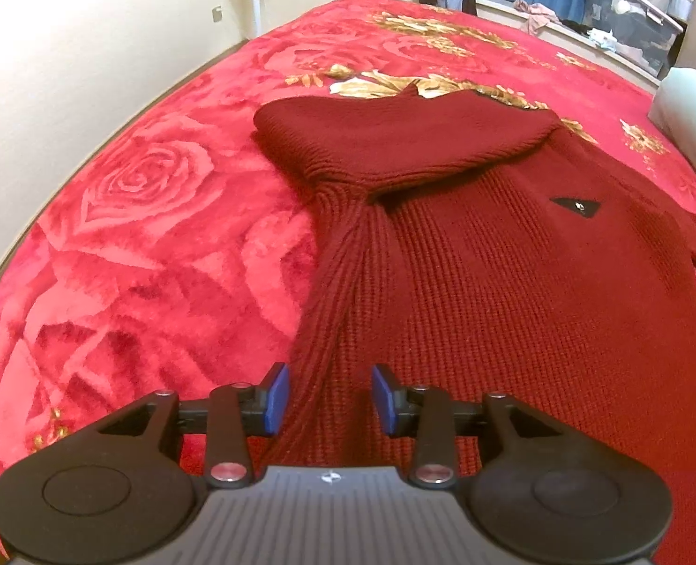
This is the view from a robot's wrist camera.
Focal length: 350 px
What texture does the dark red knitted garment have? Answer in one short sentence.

It has a ribbed knit texture.

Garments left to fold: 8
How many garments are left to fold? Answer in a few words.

8 garments

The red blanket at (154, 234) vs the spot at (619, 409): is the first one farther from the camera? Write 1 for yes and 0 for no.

1

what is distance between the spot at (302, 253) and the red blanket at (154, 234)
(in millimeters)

roughly 126mm

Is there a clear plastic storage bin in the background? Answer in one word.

Yes

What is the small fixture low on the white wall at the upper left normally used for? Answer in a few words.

Plugging in electrical devices

